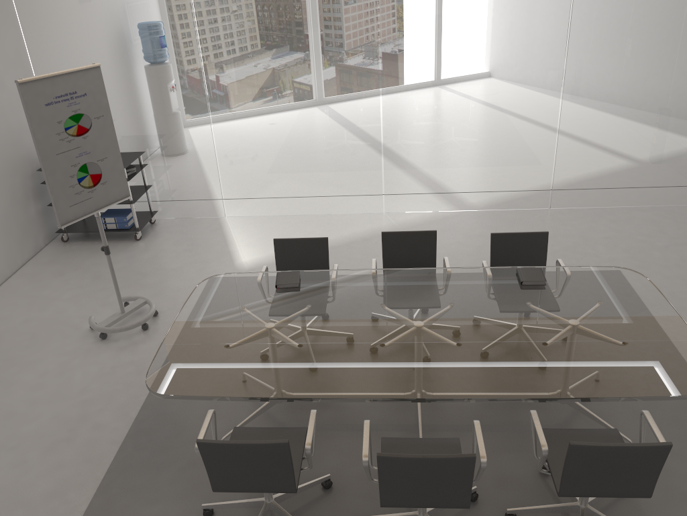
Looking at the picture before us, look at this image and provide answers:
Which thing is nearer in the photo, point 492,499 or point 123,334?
point 492,499

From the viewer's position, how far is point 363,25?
6.00 meters

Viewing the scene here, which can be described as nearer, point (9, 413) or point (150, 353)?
point (9, 413)

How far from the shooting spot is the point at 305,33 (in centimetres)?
607

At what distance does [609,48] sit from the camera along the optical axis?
5950mm

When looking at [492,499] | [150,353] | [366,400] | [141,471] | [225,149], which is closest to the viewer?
[366,400]

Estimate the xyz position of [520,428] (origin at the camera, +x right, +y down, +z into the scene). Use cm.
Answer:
(111, 107, 373)

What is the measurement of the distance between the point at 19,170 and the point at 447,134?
14.8ft

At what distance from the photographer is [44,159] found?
164 inches

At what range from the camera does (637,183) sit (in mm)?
6566

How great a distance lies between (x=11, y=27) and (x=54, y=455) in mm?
4586

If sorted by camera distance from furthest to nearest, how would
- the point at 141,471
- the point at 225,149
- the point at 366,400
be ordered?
the point at 225,149 → the point at 141,471 → the point at 366,400

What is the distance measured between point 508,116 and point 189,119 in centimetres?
346

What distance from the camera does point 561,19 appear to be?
586 centimetres

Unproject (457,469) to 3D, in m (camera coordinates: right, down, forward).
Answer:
(0.49, 0.91, 2.56)

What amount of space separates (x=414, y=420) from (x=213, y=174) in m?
4.10

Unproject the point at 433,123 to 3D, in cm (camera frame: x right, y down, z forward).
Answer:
(96, -145, 641)

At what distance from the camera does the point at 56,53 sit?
20.8 feet

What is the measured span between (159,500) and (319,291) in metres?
1.56

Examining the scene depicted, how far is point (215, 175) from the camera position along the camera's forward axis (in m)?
6.84

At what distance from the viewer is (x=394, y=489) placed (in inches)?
105

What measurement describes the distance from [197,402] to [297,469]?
1.39 m

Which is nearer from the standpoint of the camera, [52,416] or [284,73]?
[52,416]
